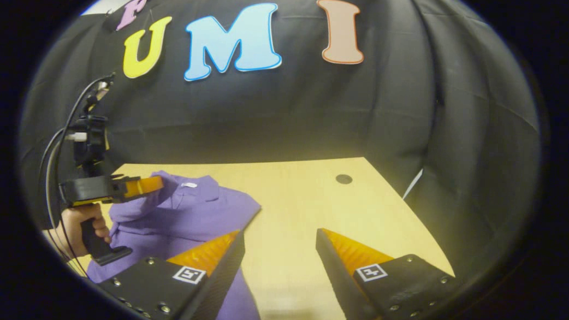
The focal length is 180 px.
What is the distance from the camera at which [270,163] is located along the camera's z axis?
0.633m

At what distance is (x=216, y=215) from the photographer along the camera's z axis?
380mm

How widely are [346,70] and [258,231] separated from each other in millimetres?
586

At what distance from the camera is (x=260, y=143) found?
1.984 ft

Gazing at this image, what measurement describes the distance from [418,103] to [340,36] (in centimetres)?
39.6

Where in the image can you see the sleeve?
[141, 206]

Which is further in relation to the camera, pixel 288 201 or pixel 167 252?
pixel 288 201

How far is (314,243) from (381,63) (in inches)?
25.73

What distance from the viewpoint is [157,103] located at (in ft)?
1.711

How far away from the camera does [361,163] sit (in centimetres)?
60.1

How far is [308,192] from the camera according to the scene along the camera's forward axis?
0.472 m

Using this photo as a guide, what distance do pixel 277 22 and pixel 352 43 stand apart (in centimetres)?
25.6

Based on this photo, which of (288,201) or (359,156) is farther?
(359,156)

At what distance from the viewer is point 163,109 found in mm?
533

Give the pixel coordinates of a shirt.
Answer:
[192,219]

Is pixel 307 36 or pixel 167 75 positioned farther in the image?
pixel 167 75

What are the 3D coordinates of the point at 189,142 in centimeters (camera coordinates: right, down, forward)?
(-36.2, -7.4, 59.6)

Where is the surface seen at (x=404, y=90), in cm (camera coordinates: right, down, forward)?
(44.1, -28.0, 47.7)

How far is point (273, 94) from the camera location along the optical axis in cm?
51.6
